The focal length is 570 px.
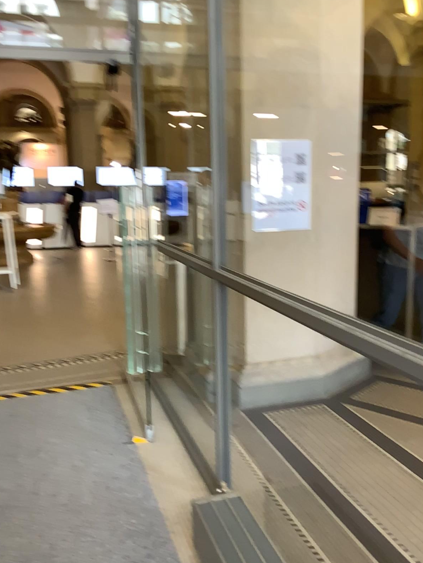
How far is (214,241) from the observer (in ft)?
8.55

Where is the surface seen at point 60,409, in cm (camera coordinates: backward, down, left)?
(-394, 89, 105)

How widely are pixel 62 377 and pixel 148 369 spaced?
1345 mm

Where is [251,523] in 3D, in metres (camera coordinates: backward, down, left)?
(-2.04, 0.87, -0.15)

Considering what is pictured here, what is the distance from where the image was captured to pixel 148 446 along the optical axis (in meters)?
3.33

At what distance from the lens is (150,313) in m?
3.51

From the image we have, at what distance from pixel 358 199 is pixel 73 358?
273cm

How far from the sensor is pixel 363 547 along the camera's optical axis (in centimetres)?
226

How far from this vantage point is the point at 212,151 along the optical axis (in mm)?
3459

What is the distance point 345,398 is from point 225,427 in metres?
1.65

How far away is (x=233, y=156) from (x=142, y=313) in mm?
1275

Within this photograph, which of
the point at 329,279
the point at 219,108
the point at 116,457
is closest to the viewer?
the point at 116,457

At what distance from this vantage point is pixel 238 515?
2065 millimetres

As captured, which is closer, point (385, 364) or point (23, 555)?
point (385, 364)

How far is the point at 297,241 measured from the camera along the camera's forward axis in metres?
3.95

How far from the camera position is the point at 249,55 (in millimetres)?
3697

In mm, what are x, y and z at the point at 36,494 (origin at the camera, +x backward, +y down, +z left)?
(-2836, 1061, 872)

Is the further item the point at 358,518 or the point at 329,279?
the point at 329,279

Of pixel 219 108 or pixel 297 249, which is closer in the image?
pixel 219 108

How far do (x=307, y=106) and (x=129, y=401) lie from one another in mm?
2335

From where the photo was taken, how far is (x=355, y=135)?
4.35 meters

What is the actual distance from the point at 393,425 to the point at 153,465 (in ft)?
5.04

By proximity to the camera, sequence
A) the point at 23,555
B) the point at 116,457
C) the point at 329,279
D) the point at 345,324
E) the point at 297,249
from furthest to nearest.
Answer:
the point at 329,279, the point at 297,249, the point at 116,457, the point at 23,555, the point at 345,324
